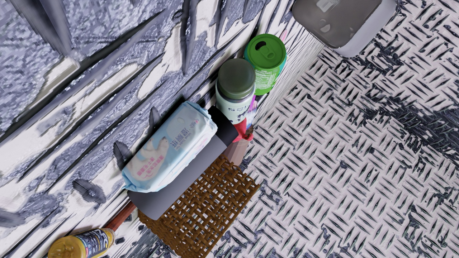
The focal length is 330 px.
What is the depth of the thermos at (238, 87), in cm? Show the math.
Edges: (236, 58), (233, 125)
True span parallel to the image plane ≈ 13.6 cm
Apparent span = √((236 - 233)² + (125 - 58)²) = 67 px
Distance = focal length · true span / apparent span = 330 · 13.6 / 67 = 67.0 cm
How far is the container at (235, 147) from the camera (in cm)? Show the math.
Edges: (253, 126), (225, 156)
True span parallel to the image plane ≈ 14.3 cm
Apparent span = √((253 - 225)² + (156 - 126)²) = 41 px
Distance = focal length · true span / apparent span = 330 · 14.3 / 41 = 115.1 cm
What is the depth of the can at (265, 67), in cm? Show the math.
Edges: (263, 33), (263, 94)
True span parallel to the image plane ≈ 12.7 cm
Apparent span = 94 - 33 = 61 px
Distance = focal length · true span / apparent span = 330 · 12.7 / 61 = 68.7 cm
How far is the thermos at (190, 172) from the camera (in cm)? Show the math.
Edges: (227, 119), (138, 209)
True span parallel to the image plane ≈ 25.5 cm
Apparent span = √((227 - 138)² + (209 - 119)²) = 127 px
Distance = focal length · true span / apparent span = 330 · 25.5 / 127 = 66.3 cm
